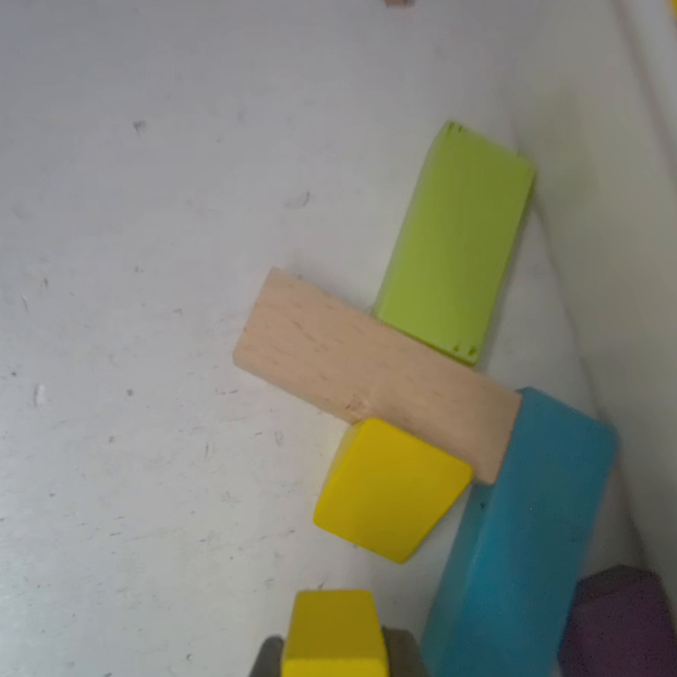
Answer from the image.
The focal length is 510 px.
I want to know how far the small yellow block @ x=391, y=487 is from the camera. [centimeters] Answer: 12.1 centimeters
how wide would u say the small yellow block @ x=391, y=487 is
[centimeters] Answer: 2.9 centimeters
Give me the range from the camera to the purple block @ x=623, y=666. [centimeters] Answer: 12.5 centimeters
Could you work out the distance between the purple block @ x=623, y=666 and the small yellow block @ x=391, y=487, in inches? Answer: 2.8 inches
